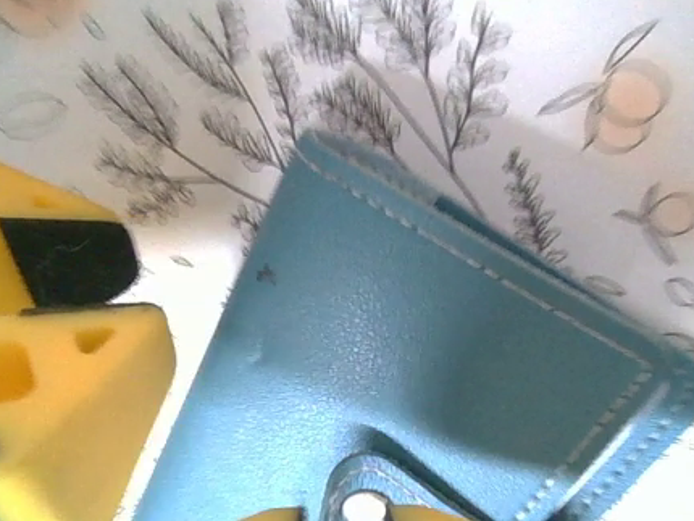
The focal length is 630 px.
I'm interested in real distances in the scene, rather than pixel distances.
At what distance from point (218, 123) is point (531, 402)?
79 millimetres

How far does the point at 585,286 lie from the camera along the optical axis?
11.1cm

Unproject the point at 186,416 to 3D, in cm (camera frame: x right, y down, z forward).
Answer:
(-3.3, 3.2, 12.7)

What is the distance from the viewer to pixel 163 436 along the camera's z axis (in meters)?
0.149

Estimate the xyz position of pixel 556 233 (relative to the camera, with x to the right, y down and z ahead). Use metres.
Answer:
(0.036, -0.005, 0.110)

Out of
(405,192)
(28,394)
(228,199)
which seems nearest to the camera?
(28,394)

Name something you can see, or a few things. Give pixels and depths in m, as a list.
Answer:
- short strap (365,497): 0.110 m

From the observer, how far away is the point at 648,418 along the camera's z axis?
3.76 inches

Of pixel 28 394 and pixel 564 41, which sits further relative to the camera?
pixel 564 41

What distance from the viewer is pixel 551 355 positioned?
97mm

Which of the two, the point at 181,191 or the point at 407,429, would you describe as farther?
the point at 181,191

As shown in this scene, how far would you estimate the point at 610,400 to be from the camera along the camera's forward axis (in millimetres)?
96

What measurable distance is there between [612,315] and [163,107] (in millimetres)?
93

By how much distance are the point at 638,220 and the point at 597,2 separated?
3.5 centimetres

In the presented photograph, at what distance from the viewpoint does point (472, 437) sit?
10.4 cm

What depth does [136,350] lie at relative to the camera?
0.295ft

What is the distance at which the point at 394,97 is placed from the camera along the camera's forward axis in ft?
0.372

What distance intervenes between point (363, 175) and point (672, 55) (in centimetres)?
5.0
